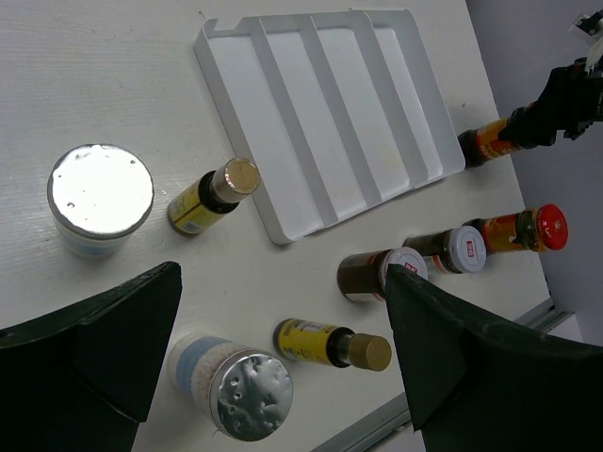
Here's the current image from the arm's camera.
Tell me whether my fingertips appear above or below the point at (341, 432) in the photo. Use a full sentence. The fingertips appear above the point at (341, 432) in the photo.
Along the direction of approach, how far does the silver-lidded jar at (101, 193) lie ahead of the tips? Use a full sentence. The fingertips would draw level with the silver-lidded jar at (101, 193) after a forward move of 73 mm.
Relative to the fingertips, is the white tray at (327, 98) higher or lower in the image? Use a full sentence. The white tray at (327, 98) is higher in the image.
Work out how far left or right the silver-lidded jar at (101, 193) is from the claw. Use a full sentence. The left/right displacement of the silver-lidded jar at (101, 193) relative to the tool tip is 110 mm to the left.
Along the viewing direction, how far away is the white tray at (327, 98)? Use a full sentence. The image puts the white tray at (327, 98) at a depth of 506 mm.
